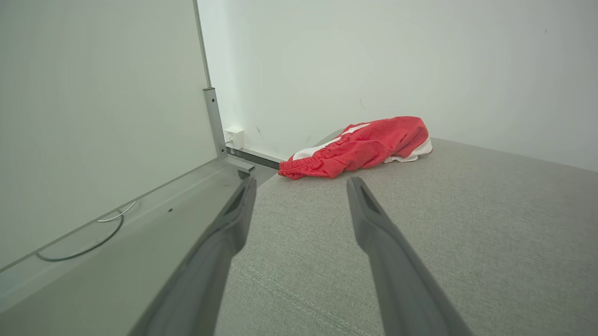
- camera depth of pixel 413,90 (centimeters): 64.9
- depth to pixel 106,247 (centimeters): 71.1
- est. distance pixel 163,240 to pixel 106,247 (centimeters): 17.7
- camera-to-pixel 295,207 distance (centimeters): 32.6
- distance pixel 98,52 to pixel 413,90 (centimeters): 87.4
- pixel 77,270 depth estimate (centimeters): 62.8
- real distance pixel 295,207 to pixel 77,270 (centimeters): 74.8
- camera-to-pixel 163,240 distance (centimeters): 74.9
